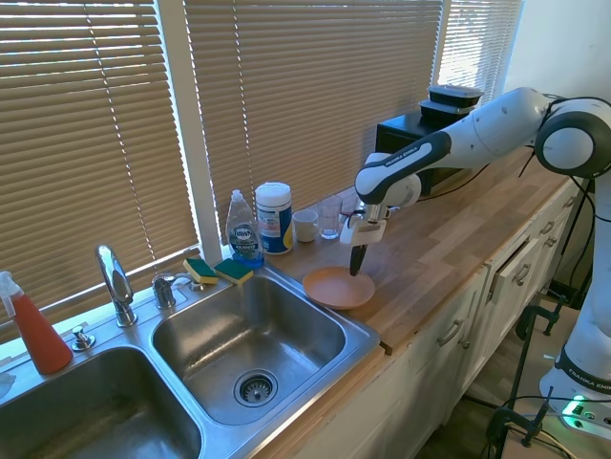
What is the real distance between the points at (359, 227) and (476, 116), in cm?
38.8
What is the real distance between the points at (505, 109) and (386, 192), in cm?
29.4
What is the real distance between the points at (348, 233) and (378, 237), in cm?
16.9
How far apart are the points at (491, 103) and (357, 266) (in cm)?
53.6
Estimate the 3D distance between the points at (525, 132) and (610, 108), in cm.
13.0
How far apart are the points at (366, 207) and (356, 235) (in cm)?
8.3
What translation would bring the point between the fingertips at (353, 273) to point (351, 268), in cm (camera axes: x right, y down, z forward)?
-0.7, -1.5, -0.9
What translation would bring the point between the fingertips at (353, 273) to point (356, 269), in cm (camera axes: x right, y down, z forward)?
0.6, -1.3, -1.8
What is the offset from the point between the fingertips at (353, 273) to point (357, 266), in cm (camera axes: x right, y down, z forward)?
0.9, -2.1, -1.9
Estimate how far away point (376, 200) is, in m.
0.905
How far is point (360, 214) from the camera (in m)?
1.030
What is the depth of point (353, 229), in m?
0.995
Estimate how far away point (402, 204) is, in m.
0.962
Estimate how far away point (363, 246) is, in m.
1.083
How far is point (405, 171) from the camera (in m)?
0.838
